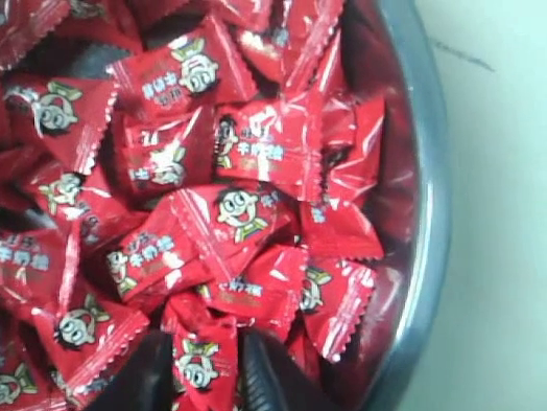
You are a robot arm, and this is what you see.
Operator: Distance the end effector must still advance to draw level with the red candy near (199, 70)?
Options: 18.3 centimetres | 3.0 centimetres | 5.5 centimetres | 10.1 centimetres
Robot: 5.5 centimetres
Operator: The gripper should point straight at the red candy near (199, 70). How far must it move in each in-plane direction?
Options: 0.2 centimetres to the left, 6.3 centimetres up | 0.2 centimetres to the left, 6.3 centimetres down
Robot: 0.2 centimetres to the left, 6.3 centimetres up
